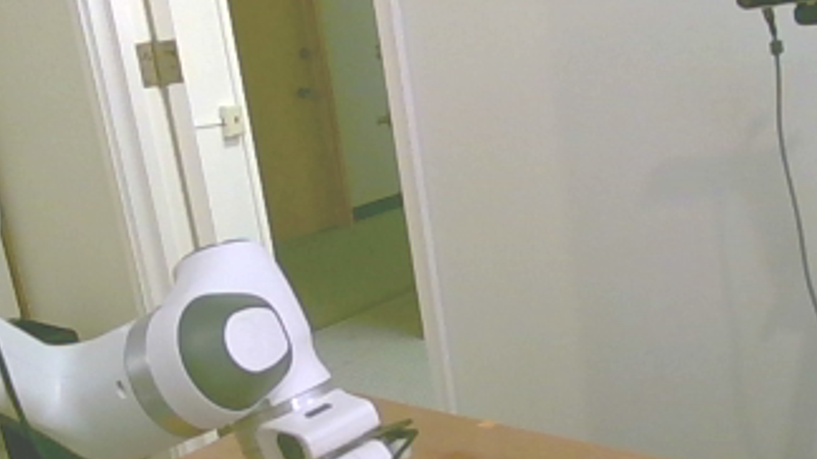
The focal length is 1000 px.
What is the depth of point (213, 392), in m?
0.663
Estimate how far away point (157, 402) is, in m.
0.669
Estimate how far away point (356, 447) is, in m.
0.728
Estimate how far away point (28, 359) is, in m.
0.676
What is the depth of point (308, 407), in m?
0.758
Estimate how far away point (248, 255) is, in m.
0.762
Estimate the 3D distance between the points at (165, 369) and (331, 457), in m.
0.136
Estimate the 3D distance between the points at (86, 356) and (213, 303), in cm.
10.2
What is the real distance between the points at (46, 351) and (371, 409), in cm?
23.1
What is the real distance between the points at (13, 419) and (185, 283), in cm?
14.5
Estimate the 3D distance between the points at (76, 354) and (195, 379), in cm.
11.2
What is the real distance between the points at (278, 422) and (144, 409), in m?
0.108
